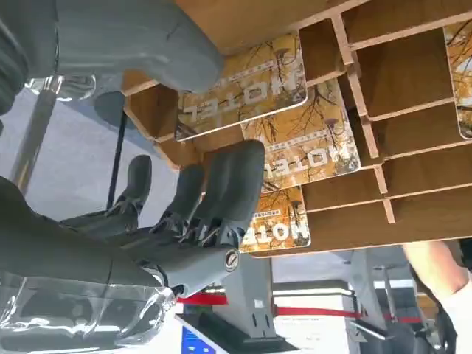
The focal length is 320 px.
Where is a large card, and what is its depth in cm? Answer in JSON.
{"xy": [260, 88], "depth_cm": 11.3}
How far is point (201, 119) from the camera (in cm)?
12.2
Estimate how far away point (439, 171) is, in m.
0.156
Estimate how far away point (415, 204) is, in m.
0.182
